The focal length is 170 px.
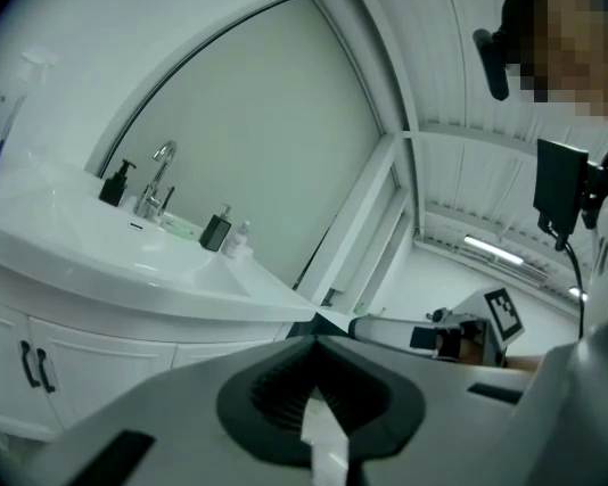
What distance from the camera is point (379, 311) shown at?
3.256 meters

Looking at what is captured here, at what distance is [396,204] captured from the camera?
242.1 centimetres

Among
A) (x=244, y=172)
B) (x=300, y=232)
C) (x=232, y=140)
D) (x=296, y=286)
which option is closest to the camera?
(x=232, y=140)

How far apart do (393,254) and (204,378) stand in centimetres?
333.0

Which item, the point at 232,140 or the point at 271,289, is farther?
the point at 232,140

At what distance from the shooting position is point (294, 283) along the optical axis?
1600 millimetres

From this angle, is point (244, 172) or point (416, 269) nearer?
point (244, 172)

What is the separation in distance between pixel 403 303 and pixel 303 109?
417.8cm

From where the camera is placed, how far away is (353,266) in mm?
2273

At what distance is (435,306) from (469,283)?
3.337ft

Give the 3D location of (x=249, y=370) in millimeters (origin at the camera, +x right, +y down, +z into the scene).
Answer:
(-25, 55, 62)

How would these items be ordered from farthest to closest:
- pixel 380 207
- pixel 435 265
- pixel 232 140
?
pixel 435 265, pixel 380 207, pixel 232 140

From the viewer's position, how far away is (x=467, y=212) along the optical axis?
91.75 inches

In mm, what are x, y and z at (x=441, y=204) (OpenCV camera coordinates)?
(2572, -776, 2656)

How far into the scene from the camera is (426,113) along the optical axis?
1.444m

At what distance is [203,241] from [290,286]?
107.4 centimetres

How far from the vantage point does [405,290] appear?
142.23 inches

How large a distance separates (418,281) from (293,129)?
4127 millimetres

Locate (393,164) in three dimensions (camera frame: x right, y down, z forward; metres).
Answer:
(1.240, -1.132, 2.136)

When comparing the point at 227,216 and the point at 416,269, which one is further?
the point at 416,269

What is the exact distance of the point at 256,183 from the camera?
3.335 ft

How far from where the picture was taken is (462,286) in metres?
2.989

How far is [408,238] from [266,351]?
3.825 metres
